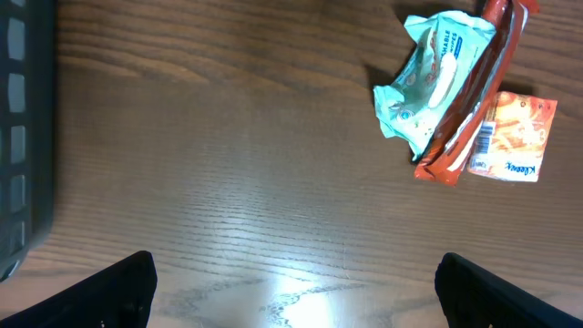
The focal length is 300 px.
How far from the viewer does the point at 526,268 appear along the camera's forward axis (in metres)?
0.300

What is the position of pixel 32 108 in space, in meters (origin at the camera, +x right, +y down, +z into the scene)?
(-0.213, -0.046, 0.238)

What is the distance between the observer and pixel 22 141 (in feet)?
0.754

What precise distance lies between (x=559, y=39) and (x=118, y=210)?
0.441 m

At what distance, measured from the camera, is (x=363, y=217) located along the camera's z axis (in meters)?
0.286

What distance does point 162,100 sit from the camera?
0.871 feet

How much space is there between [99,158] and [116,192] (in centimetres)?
3.4

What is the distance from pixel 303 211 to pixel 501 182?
19.6 centimetres

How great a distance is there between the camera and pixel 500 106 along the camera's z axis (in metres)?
0.248

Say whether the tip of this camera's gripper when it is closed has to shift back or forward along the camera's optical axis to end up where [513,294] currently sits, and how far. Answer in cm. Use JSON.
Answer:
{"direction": "back", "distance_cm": 2.9}

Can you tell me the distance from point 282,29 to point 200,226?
0.644 feet

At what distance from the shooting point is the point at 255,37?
262 mm

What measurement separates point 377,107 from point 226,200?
0.159m

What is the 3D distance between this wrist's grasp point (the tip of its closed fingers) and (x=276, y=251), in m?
0.200

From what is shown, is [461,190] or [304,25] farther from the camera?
[461,190]

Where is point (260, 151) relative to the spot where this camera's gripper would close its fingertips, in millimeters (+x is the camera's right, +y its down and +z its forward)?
(-30, -46, 179)

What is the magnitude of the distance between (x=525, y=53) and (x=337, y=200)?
8.76 inches

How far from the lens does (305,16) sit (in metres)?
0.261

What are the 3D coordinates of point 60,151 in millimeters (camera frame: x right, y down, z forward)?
(-214, -12, 268)

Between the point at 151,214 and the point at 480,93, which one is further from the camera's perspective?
the point at 151,214

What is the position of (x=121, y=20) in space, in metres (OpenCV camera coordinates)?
(-0.151, -0.126, 0.256)

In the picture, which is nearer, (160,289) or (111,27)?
(111,27)

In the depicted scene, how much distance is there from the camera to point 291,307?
0.295 m

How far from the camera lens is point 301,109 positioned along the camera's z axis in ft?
0.890

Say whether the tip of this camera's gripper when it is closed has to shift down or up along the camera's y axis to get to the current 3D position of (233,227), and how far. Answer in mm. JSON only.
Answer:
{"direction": "down", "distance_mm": 26}
